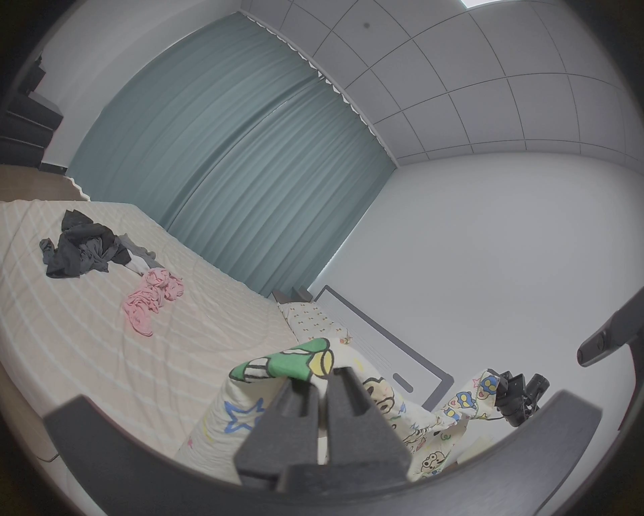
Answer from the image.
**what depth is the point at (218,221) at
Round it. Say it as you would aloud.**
One hundred fifty-four centimetres

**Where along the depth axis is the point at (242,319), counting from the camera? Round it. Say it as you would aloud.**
Ninety-five centimetres

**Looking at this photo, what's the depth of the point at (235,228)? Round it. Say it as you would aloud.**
One hundred sixty-three centimetres

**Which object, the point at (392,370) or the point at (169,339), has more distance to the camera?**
The point at (392,370)

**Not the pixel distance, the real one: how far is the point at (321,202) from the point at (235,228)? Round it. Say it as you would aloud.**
Ninety-nine centimetres

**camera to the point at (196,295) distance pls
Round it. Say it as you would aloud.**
Eighty centimetres

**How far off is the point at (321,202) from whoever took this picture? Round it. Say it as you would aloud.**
One hundred ninety-eight centimetres

